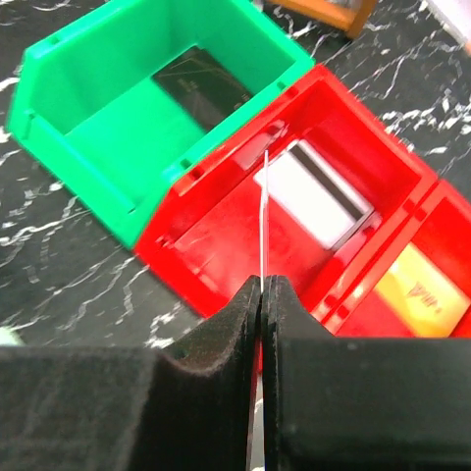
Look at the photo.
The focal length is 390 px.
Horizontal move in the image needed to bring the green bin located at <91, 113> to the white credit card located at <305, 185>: right.
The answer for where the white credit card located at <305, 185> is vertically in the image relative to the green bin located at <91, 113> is down.
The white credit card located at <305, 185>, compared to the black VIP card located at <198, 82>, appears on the right side in the image.
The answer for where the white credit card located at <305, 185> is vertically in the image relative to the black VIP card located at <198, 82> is down.
